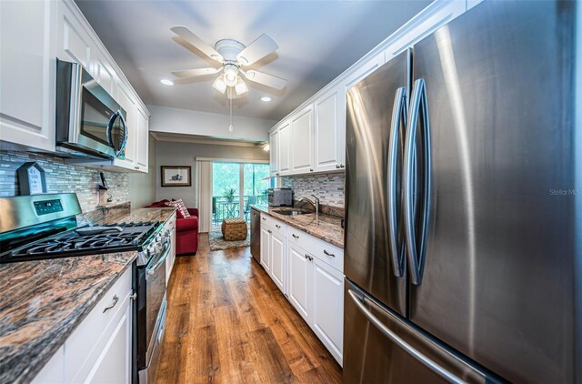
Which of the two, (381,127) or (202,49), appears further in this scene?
(202,49)

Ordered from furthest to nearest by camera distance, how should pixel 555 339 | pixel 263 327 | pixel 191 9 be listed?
1. pixel 263 327
2. pixel 191 9
3. pixel 555 339

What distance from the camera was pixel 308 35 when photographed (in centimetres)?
171

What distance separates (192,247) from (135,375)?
267 cm

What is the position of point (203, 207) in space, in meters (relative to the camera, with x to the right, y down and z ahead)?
(-2.26, 0.41, 5.50)

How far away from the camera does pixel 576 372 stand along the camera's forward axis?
467mm

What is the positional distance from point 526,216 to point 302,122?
2.32 meters

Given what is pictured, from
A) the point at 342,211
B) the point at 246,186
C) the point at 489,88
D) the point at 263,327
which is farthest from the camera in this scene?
the point at 246,186

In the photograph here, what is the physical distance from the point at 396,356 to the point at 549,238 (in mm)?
679

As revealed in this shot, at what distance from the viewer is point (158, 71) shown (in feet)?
7.50

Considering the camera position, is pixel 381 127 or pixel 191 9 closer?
pixel 381 127

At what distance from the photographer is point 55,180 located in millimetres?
1542

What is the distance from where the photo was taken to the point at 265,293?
2.42 meters

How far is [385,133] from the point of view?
93 centimetres

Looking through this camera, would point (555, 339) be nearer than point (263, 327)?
Yes

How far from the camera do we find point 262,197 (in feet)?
20.1

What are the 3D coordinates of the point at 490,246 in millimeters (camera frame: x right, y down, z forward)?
(564, 153, 603)

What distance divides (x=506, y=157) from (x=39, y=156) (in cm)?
239

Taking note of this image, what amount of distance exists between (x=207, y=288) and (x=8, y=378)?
231 centimetres

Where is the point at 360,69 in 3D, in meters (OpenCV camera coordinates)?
(0.55, -0.97, 1.69)

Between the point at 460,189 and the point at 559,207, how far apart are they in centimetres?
20

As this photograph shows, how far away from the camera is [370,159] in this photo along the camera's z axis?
1004 millimetres

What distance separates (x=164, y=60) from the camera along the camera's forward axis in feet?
6.84
